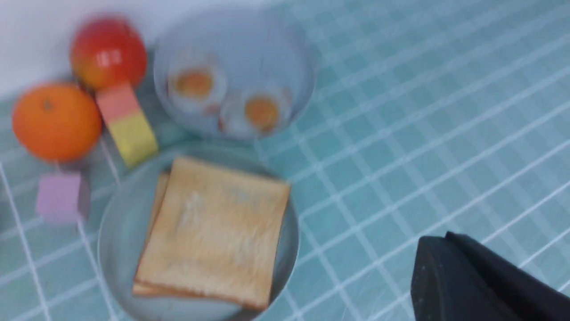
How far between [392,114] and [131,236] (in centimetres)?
33.6

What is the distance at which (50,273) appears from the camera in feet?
1.203

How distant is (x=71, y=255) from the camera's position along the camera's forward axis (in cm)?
37.6

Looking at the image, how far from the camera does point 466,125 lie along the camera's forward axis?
0.516 meters

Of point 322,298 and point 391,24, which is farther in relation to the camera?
point 391,24

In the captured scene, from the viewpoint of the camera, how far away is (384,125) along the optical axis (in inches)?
19.70

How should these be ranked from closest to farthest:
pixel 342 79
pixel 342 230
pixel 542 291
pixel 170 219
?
1. pixel 542 291
2. pixel 170 219
3. pixel 342 230
4. pixel 342 79

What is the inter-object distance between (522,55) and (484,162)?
213 mm

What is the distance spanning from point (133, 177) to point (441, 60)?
432 mm

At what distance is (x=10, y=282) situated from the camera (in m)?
0.360

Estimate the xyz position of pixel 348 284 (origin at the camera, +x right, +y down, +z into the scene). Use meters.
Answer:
(0.060, 0.119, 0.401)

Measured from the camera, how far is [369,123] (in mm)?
500

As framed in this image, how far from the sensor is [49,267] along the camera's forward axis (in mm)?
369

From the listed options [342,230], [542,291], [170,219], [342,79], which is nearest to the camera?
[542,291]

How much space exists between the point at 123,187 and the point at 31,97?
0.115 meters

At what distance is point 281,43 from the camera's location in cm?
53.8

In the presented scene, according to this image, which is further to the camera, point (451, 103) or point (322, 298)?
point (451, 103)

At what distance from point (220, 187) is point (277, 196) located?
54 mm

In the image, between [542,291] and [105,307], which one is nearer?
[542,291]

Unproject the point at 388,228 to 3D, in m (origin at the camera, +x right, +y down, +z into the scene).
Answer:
(0.109, 0.069, 0.435)

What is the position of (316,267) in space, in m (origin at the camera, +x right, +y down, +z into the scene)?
(0.029, 0.103, 0.405)

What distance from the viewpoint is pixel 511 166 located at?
495mm

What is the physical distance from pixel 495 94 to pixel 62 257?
0.549m
